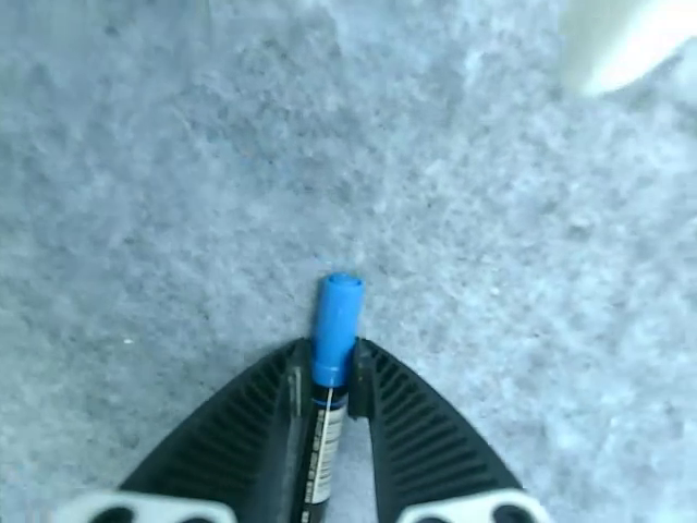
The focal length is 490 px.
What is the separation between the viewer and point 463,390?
0.12 m

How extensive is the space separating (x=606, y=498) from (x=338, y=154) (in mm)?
116

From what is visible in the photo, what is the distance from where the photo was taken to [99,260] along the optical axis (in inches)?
4.39

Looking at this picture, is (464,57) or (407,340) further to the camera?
(407,340)

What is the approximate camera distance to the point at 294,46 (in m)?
0.10

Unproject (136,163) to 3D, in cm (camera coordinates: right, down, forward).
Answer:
(-4.7, -2.1, 10.4)

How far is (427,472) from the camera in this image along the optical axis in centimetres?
8.5

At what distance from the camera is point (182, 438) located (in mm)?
88

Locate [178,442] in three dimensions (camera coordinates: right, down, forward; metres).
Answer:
(-0.032, 0.032, 0.087)

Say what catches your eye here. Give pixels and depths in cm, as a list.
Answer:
- blue marker (337, 317): 11.0 cm

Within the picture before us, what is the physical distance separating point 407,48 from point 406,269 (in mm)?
46

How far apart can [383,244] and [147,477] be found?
0.205 feet

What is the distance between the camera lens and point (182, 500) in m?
0.07

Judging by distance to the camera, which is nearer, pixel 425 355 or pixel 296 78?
pixel 296 78

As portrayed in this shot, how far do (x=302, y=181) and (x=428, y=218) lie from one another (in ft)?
0.09

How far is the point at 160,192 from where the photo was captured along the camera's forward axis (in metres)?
0.11

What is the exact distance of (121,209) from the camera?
10.7 centimetres
